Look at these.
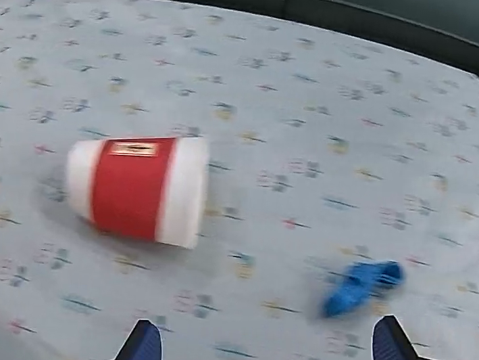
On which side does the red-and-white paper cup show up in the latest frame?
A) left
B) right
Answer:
A
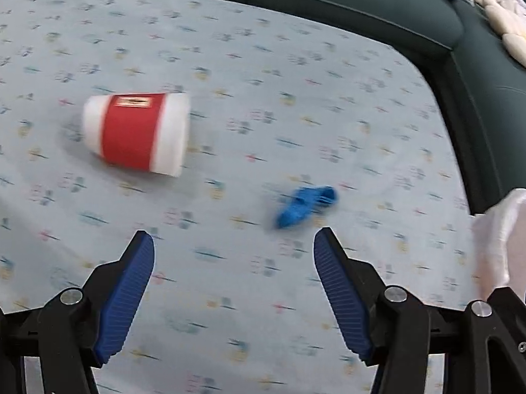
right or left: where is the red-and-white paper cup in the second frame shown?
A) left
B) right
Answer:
A
